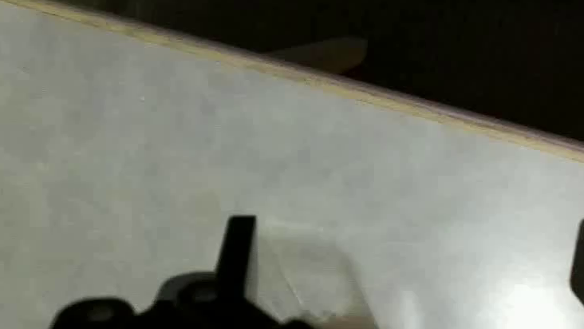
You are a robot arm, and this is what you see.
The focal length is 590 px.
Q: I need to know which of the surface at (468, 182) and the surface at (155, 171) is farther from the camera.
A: The surface at (155, 171) is farther.
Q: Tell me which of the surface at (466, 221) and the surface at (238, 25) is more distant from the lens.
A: The surface at (238, 25) is the farther one.
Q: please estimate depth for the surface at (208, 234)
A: Approximately 0.572 meters.
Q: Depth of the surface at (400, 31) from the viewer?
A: The depth is 1.200 meters.
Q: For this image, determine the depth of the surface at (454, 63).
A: Looks like 1.185 meters.
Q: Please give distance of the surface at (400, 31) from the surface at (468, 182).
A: Approximately 0.774 meters.
